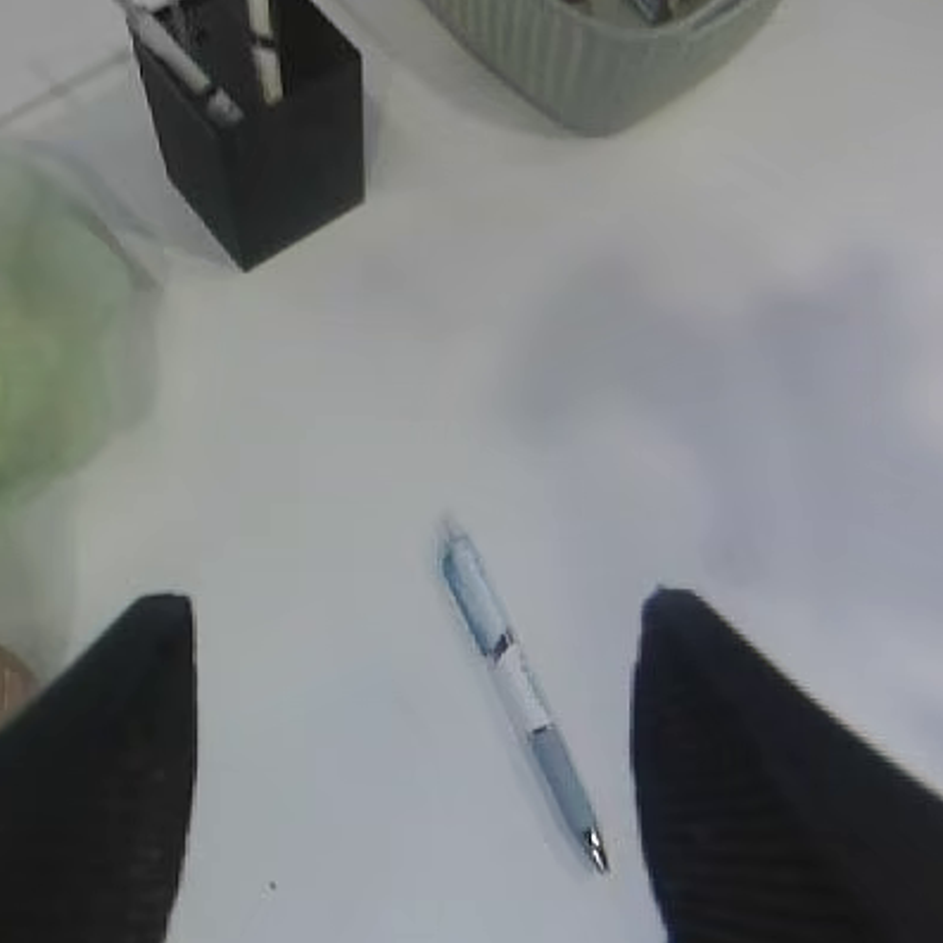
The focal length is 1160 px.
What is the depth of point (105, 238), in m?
0.502
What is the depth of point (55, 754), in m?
0.086
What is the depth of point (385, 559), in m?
0.492
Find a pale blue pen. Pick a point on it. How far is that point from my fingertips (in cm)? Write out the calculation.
Where the fingertips would meet: at (415, 676), depth ≈ 12.0 cm
Pale blue pen: at (464, 571), depth ≈ 48.1 cm
Ahead = object depth - fingertip depth = 48.1 - 12.0 = 36.1 cm
Right of the fingertips ≈ 2.7 cm
Down from the fingertips ≈ 5.2 cm
Total distance = √(ahead² + right² + down²) = √(36.1² + 2.7² + 5.2²) = 36.6 cm
